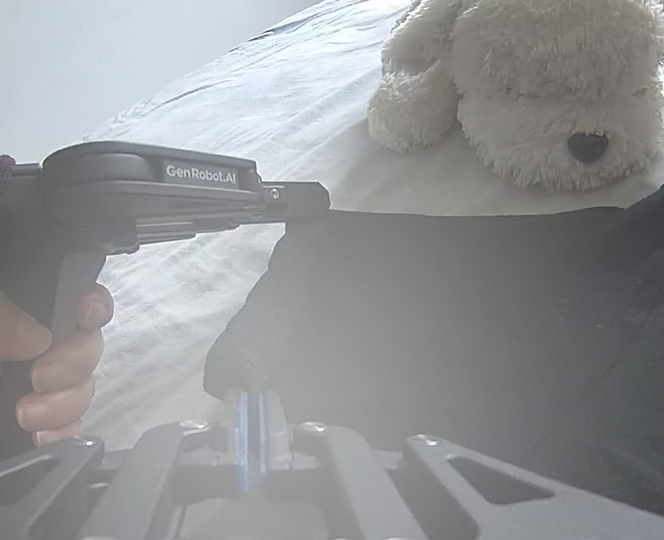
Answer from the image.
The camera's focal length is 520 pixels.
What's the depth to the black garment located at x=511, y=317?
about 0.167 m
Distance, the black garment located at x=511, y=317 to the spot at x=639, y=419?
about 0.059 m
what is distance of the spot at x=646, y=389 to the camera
about 0.125 m
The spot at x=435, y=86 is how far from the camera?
about 0.307 m
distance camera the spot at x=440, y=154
about 0.307 m
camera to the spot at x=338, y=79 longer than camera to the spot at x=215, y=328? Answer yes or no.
yes
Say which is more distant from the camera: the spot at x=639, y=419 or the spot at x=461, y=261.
the spot at x=461, y=261
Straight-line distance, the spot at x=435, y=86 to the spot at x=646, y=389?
about 0.235 m
